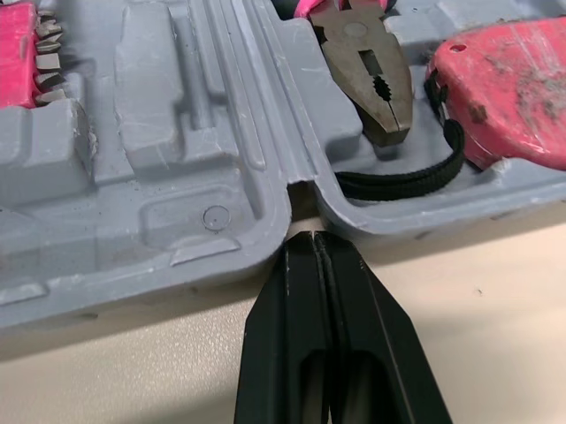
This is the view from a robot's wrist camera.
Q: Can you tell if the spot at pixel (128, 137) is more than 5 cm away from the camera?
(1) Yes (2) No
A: (1)
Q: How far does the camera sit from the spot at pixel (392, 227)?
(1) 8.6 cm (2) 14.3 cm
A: (1)
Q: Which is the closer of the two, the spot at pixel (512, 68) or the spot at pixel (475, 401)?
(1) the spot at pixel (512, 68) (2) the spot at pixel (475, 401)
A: (2)
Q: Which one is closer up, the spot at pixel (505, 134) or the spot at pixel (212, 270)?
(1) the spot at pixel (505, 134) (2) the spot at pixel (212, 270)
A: (2)
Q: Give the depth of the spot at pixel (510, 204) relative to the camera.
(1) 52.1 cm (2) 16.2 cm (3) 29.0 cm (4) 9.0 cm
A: (4)
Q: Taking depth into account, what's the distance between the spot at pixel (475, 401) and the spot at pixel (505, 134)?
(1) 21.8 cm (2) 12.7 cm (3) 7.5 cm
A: (3)
